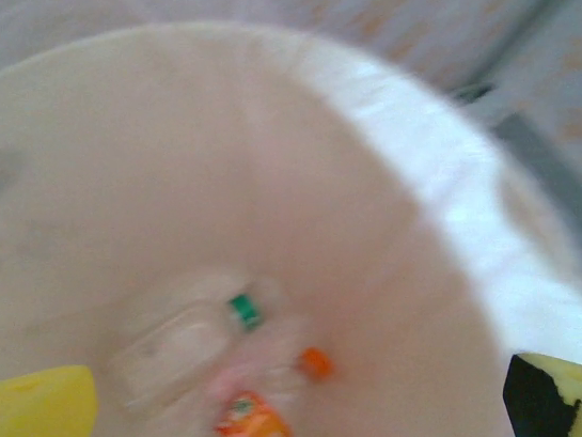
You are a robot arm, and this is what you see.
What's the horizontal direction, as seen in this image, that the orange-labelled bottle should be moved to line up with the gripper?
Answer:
right
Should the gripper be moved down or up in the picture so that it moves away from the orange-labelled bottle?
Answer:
up
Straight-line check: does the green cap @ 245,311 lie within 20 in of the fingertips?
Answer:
yes
